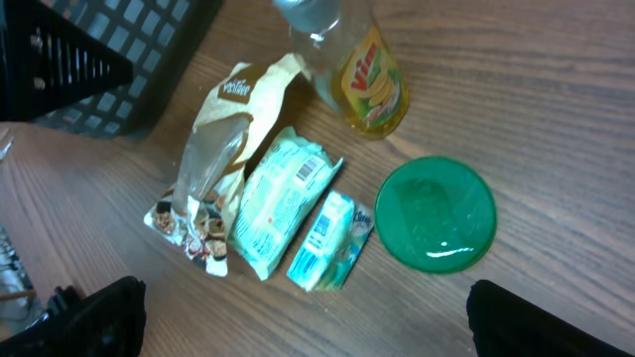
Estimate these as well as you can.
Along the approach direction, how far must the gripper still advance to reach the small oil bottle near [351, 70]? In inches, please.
5.5 inches
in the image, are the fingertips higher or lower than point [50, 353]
higher
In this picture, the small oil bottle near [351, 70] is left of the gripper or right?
right
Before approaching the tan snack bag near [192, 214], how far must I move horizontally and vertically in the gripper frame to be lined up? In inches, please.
left: 4.2 inches and down: 2.9 inches
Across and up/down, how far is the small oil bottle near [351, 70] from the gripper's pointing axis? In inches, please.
right: 0.9 inches and up: 1.9 inches
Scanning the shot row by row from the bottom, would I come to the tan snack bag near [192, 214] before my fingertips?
no
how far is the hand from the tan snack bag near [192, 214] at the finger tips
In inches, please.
8.2 inches
